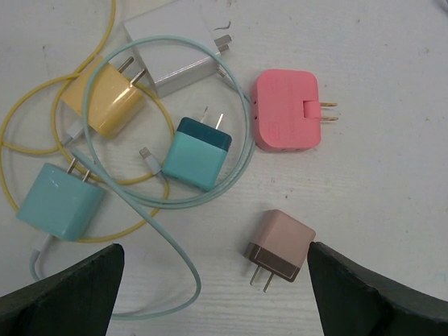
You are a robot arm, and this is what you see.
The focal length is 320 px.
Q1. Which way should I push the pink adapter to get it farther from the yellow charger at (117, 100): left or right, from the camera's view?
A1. right

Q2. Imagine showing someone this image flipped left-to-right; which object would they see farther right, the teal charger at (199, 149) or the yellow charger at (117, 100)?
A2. the yellow charger

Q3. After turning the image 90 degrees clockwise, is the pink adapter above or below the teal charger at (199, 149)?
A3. below

